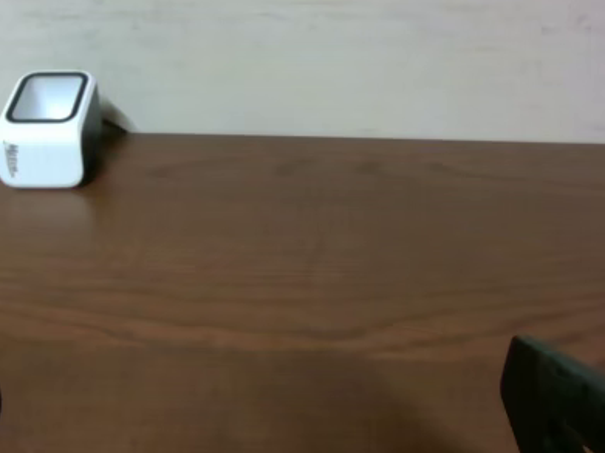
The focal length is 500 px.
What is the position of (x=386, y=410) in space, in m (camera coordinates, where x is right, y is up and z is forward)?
(0.045, -0.102, 0.289)

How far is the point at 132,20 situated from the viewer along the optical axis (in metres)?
0.528

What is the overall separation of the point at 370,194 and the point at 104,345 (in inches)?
11.36

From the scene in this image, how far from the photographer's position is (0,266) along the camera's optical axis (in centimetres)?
36.9

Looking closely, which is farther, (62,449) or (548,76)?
(548,76)

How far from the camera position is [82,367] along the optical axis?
296mm

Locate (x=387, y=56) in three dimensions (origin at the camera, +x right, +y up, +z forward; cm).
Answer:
(9.2, 18.9, 56.4)

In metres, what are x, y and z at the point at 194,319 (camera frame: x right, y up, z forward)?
(-0.074, -0.063, 0.337)

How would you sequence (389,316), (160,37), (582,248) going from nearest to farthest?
1. (389,316)
2. (582,248)
3. (160,37)

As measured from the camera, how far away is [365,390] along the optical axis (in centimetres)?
30.0

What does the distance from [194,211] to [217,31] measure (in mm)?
219

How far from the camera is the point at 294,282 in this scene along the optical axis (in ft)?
1.235

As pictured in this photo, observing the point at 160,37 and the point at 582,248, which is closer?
the point at 582,248

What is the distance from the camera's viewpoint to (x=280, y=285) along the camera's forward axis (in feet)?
1.226

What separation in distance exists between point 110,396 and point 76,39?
1.406 feet

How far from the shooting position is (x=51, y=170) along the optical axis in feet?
1.508

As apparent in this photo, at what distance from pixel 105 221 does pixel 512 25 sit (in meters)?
0.465

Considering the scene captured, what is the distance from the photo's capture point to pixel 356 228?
0.445m

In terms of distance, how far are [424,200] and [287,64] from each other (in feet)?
0.713

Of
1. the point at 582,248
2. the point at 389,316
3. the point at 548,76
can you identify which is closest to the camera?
the point at 389,316

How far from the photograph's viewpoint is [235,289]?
36.5 centimetres

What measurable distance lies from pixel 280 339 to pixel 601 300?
23.1 cm

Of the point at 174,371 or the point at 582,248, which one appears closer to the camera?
the point at 174,371
